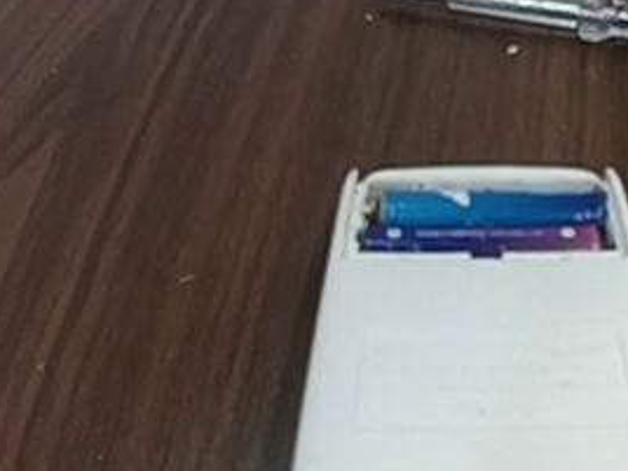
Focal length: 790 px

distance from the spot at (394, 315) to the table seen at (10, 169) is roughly 13 cm
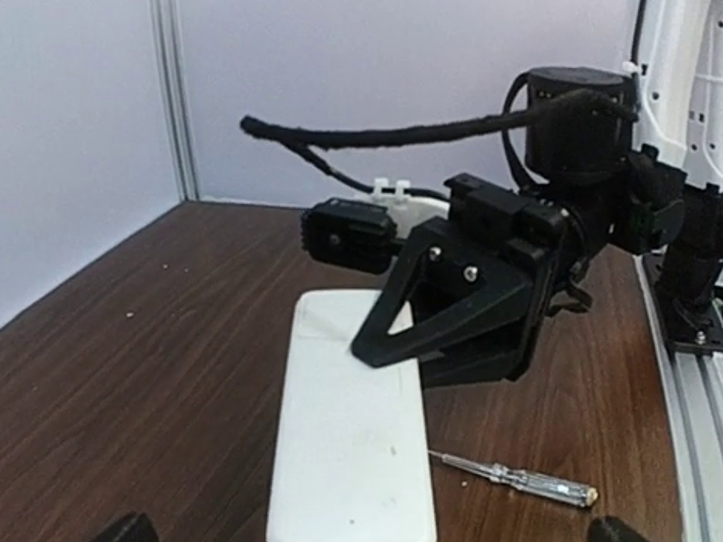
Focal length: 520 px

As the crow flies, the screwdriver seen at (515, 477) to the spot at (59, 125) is 69 cm.
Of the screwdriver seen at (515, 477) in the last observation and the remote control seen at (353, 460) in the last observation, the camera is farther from the screwdriver.
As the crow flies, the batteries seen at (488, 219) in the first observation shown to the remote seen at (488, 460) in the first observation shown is 5 cm.
